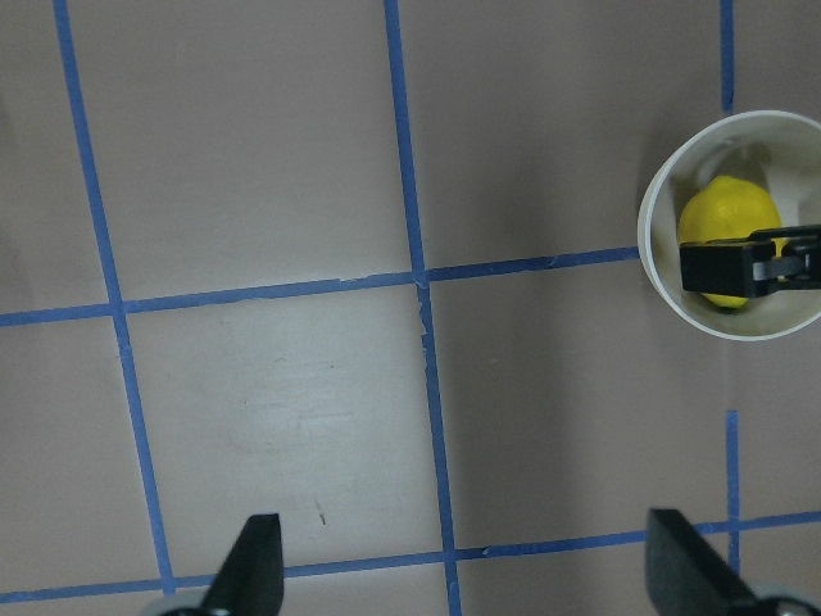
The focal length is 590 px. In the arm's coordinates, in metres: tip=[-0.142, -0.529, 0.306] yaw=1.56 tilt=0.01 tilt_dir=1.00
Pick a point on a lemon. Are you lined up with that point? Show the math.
Lemon: at (731, 208)
Going straight down, the gripper lands at: (427, 334)
Offset right in the picture ≈ 0.207 m
Offset up in the picture ≈ 0.092 m
Picture right, in the arm's axes = (cos(yaw), sin(yaw)) = (cos(1.56), sin(1.56)) = (0.011, 1.000)
Picture up, in the arm's axes = (-sin(yaw), cos(yaw)) = (-1.000, 0.011)
Move = offset right · picture right + offset up · picture up = 0.207 · (0.011, 1.000) + 0.092 · (-1.000, 0.011) = (-0.090, 0.208) m
Goal = tip + move = (-0.142, -0.529) + (-0.090, 0.208) = (-0.232, -0.321) m
Distance to move = √((-0.090)² + 0.208²) = 0.227 m
Lined up (within 0.02 m)? 0.227 ≥ 0.02, so no
